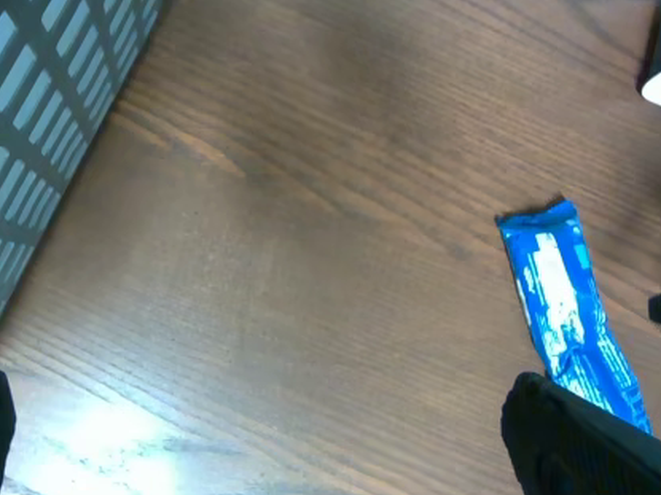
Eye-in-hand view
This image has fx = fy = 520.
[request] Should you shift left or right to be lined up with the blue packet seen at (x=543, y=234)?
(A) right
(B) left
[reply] (A) right
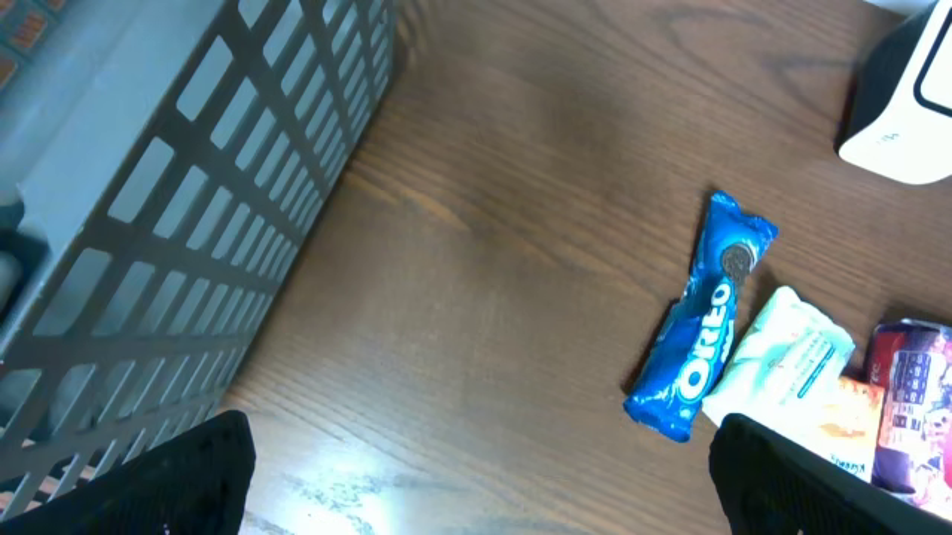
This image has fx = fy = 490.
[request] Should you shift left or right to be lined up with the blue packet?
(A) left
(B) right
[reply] (B) right
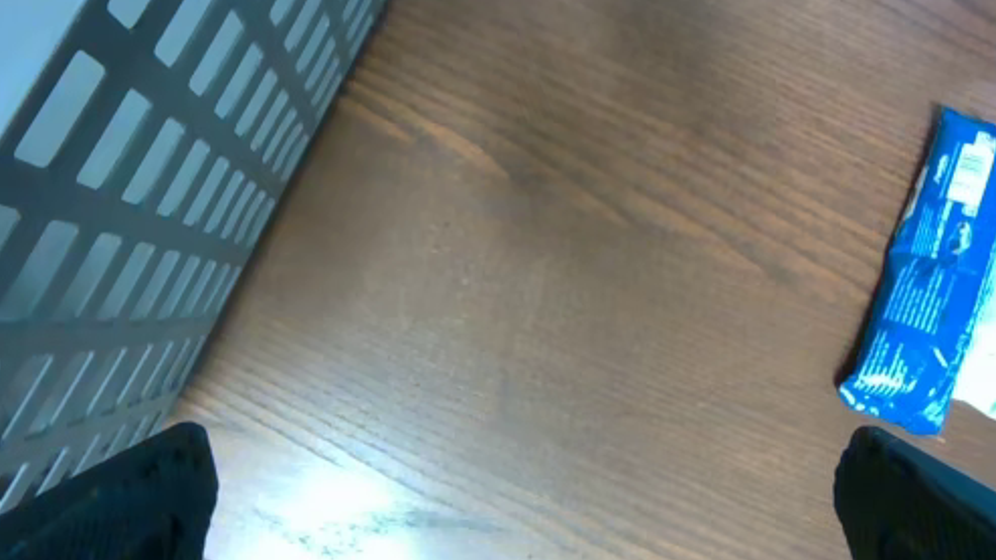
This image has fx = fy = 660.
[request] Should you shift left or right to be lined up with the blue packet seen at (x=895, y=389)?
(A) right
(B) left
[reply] (A) right
